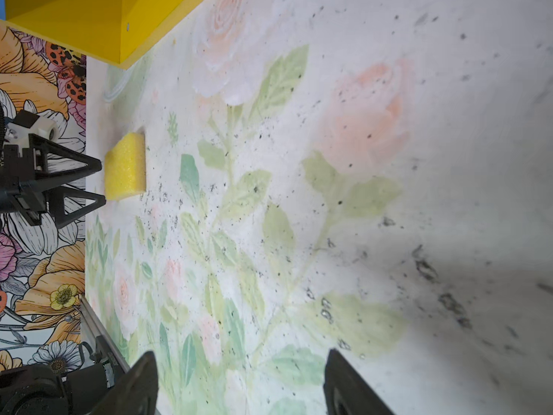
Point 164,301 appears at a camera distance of 0.264m.
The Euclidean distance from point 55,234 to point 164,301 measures 0.498m.
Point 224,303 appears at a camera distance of 0.194m.
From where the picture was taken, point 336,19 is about 0.141m away.
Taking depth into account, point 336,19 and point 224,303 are 0.186m apart.
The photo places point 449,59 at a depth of 0.110m.
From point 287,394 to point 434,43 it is 0.183m.
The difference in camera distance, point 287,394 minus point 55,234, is -0.386m.
